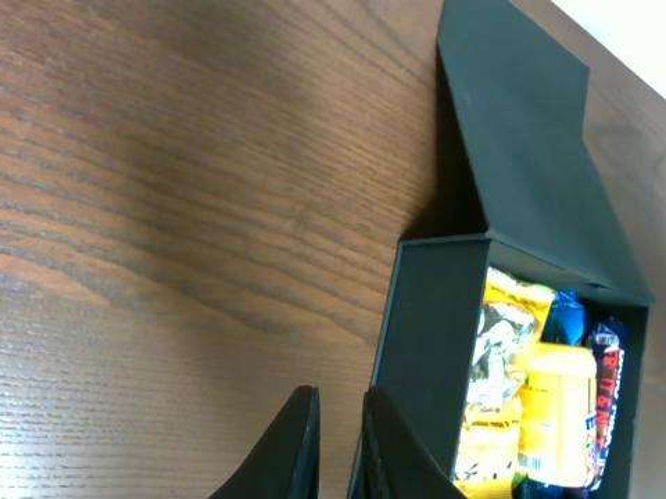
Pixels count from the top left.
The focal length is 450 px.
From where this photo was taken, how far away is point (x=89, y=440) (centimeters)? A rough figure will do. Around 22 cm.
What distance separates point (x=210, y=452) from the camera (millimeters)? 253 mm, roughly.
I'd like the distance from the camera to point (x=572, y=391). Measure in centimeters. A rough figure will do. I'd say 30 cm.
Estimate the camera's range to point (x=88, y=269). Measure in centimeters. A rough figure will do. Somewhere near 22 cm.
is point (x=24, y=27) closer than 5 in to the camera No
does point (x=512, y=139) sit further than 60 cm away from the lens No
